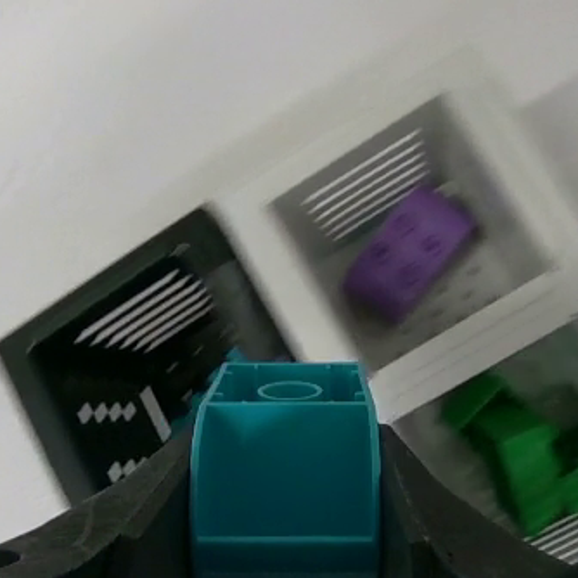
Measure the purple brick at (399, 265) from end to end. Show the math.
True size ≈ 5.9 cm
Edge pixels: (368, 307), (447, 202)
Size in pixels = √((447 - 368)² + (307 - 202)²) = 131 px
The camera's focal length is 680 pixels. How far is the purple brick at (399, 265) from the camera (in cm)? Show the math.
Depth = focal length · true size / size in pixels = 680 · 5.9 / 131 = 30.6 cm
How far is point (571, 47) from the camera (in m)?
0.36
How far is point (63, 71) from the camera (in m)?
0.42
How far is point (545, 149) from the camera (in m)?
0.35
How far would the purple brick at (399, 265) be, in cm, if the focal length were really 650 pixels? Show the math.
Depth = focal length · true size / size in pixels = 650 · 5.9 / 131 = 29.3 cm
